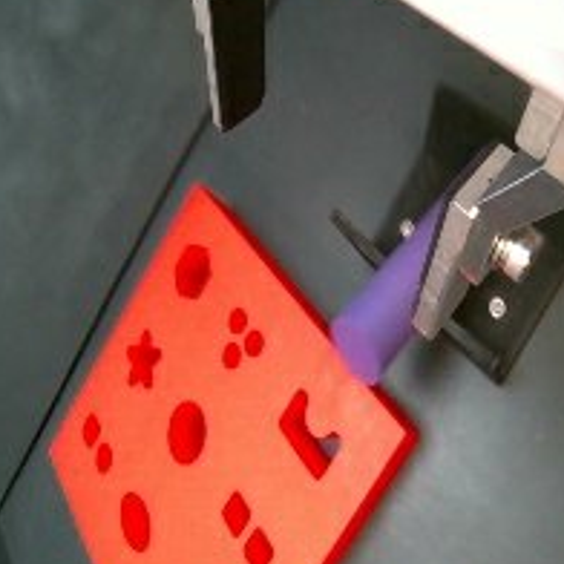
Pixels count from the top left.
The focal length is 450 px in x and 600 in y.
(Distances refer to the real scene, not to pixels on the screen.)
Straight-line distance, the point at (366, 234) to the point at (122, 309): 26.2 cm.
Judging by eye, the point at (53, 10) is 41.2 cm from the camera.
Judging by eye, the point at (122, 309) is 46.9 cm from the camera.
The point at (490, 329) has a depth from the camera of 29.5 cm.
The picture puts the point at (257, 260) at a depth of 34.2 cm.
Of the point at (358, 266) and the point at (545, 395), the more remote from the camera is the point at (358, 266).
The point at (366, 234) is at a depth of 35.8 cm.
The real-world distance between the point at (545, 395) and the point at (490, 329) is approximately 4.5 cm.
